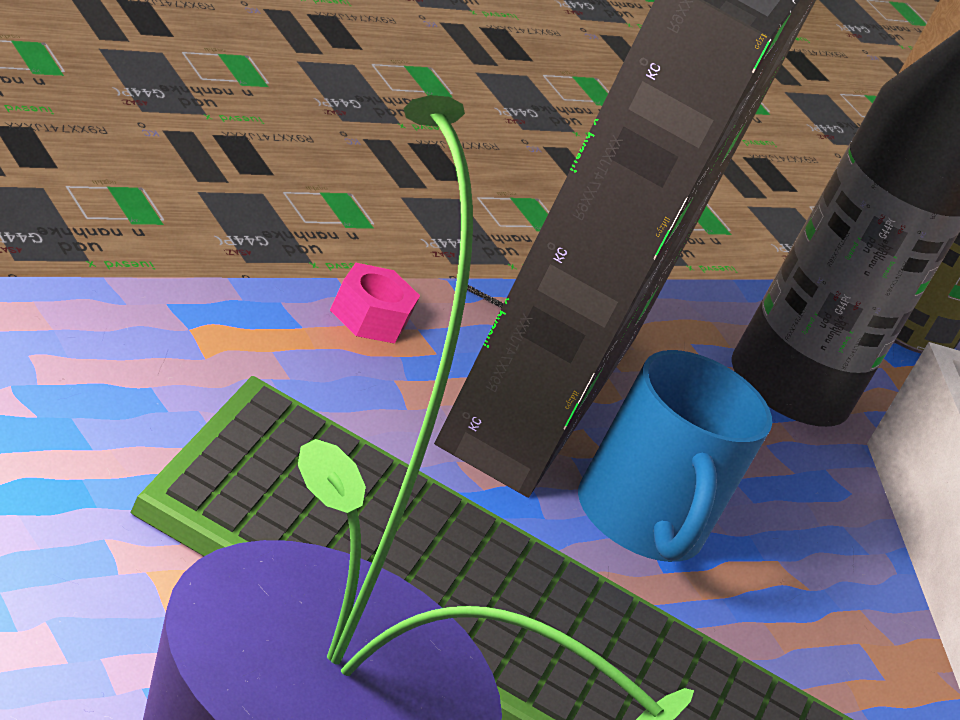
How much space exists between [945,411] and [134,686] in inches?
20.69

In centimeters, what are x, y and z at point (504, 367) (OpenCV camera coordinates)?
(1.2, 0.4, 131.4)

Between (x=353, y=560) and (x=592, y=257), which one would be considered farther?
(x=592, y=257)

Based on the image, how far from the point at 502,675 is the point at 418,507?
0.365 feet

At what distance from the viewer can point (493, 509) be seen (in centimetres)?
132.2

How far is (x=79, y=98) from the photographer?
3.291m

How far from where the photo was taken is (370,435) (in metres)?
1.331

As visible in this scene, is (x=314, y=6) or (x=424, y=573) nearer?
(x=424, y=573)

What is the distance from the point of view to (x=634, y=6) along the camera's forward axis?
418.5 centimetres

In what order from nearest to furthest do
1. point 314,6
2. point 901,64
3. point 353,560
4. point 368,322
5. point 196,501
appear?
point 353,560 < point 196,501 < point 368,322 < point 314,6 < point 901,64

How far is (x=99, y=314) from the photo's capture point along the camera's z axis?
1.321m

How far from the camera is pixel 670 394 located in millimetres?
1368

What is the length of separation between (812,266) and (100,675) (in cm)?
52.8

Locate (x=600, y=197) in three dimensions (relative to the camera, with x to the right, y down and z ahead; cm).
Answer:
(5.7, -7.6, 125.9)

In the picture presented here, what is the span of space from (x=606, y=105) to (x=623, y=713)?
27.9 centimetres

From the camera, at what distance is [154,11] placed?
3546 mm

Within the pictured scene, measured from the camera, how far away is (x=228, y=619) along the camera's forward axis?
984mm
